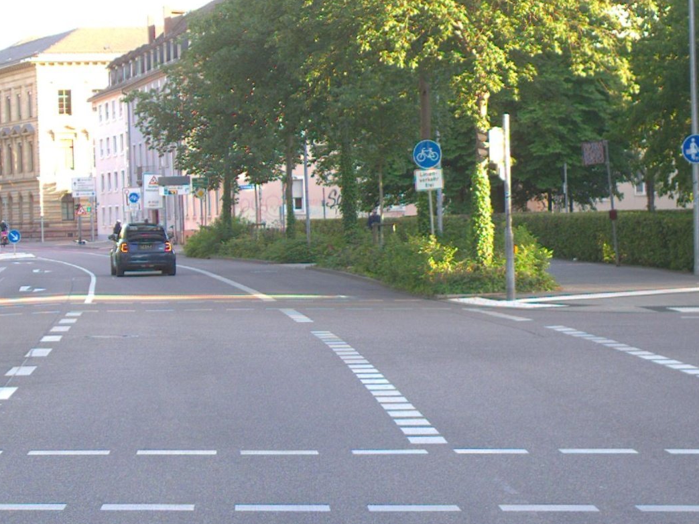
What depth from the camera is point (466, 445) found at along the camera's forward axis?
15813mm

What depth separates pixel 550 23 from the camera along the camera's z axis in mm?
43876

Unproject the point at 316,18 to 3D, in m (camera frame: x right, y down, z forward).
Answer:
(-0.65, -4.79, 45.49)

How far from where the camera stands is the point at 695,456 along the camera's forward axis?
49.7 ft

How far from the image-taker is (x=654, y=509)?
12.3 m

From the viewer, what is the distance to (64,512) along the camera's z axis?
11997mm

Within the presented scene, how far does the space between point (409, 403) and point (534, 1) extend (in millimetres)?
25989

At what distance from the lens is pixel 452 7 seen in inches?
1612

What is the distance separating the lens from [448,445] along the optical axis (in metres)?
15.8

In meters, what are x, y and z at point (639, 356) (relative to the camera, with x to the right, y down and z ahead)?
(3.12, 1.01, 24.98)

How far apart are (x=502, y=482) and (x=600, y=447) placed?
2296mm

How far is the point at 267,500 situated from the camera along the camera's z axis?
41.4ft

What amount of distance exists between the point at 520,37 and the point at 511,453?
29126 mm

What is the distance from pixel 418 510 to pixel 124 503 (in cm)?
157

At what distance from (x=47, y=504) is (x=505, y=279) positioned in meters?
31.8

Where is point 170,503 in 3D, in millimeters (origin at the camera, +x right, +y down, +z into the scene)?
(-966, 1298, 12398)

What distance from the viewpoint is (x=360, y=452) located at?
15344mm
